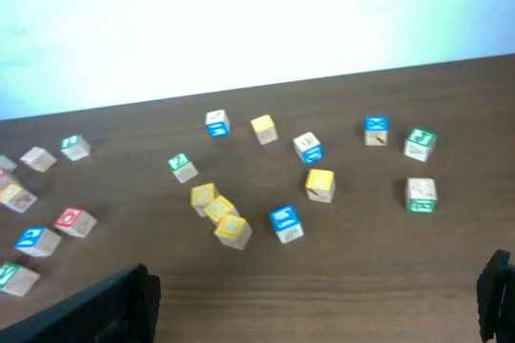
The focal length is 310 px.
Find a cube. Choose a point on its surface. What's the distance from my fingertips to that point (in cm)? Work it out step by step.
Where the fingertips would meet: at (301, 284), depth ≈ 9.5 cm
Cube: at (284, 218), depth ≈ 38.1 cm
Ahead = object depth − fingertip depth = 38.1 − 9.5 = 28.6 cm
Right of the fingertips ≈ -2.1 cm
Down from the fingertips ≈ 2.4 cm
Total distance = √(ahead² + right² + down²) = √(28.6² + (-2.1)² + 2.4²) = 28.8 cm
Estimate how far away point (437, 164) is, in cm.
43.6
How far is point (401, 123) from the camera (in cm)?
49.7
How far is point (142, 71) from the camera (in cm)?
59.6
